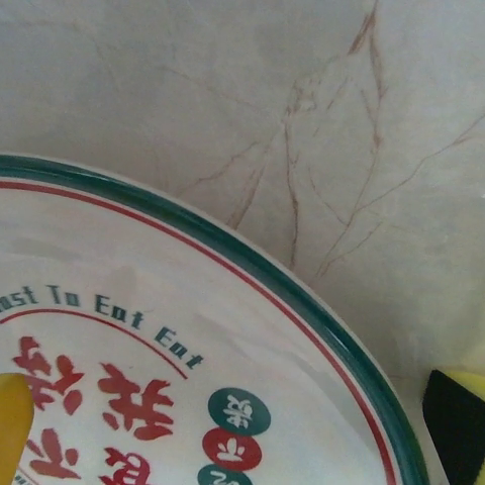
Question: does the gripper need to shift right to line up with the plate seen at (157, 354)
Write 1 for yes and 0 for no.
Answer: 0

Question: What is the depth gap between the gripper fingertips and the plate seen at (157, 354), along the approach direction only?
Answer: 0.3 inches

